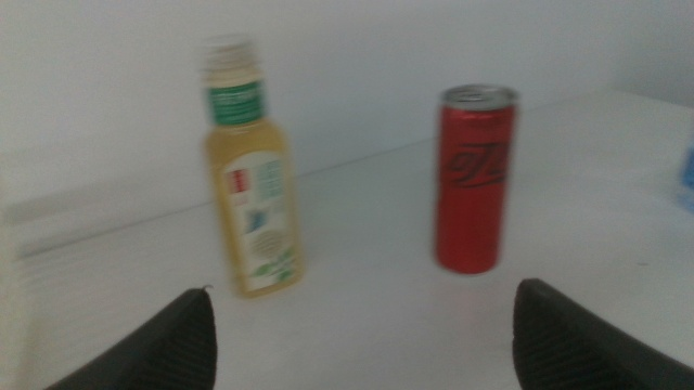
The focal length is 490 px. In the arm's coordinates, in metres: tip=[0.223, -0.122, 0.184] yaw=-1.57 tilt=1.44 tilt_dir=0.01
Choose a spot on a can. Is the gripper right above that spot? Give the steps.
Can: pixel (473, 178)
Going straight down, the gripper lands: below the image
Offset right in the image ≈ 0.085 m
Offset up in the image ≈ 0.237 m
Image right, in the arm's axes = (cos(yaw), sin(yaw)) = (cos(-1.57), sin(-1.57)) = (0.001, -1.000)
Image up, in the arm's axes = (-sin(yaw), cos(yaw)) = (1.000, 0.001)
Move = offset right · image right + offset up · image up = 0.085 · (0.001, -1.000) + 0.237 · (1.000, 0.001) = (0.237, -0.085) m
Goal = tip + move = (0.223, -0.122) + (0.237, -0.085) = (0.460, -0.207) m
Distance to move = √(0.237² + (-0.085)²) = 0.252 m
Lined up (within 0.02 m)? 0.252 ≥ 0.02, so no
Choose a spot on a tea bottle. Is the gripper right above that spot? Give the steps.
Tea bottle: pixel (252, 185)
Going straight down, the gripper lands: below the image
Offset right in the image ≈ -0.080 m
Offset up in the image ≈ 0.238 m
Image right, in the arm's axes = (cos(yaw), sin(yaw)) = (cos(-1.57), sin(-1.57)) = (0.001, -1.000)
Image up, in the arm's axes = (-sin(yaw), cos(yaw)) = (1.000, 0.001)
Move = offset right · image right + offset up · image up = -0.080 · (0.001, -1.000) + 0.238 · (1.000, 0.001) = (0.238, 0.080) m
Goal = tip + move = (0.223, -0.122) + (0.238, 0.080) = (0.461, -0.042) m
Distance to move = √(0.238² + 0.080²) = 0.251 m
Lined up (within 0.02 m)? 0.251 ≥ 0.02, so no
